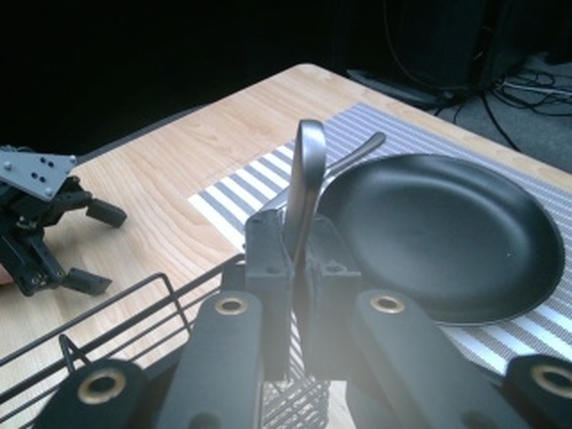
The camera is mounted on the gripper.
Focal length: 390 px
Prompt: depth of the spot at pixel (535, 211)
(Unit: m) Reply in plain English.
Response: Around 0.380 m.

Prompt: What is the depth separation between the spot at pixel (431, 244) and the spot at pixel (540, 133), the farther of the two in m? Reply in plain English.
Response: Around 1.203 m deeper.

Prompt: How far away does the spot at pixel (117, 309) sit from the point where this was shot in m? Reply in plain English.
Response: Looks like 0.351 m.

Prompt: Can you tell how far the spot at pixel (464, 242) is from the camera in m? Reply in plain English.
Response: It's about 0.381 m away.

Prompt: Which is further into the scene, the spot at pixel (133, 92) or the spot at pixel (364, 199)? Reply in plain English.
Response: the spot at pixel (133, 92)

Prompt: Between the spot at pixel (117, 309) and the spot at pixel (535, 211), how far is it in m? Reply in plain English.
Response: About 0.401 m, straight-line.

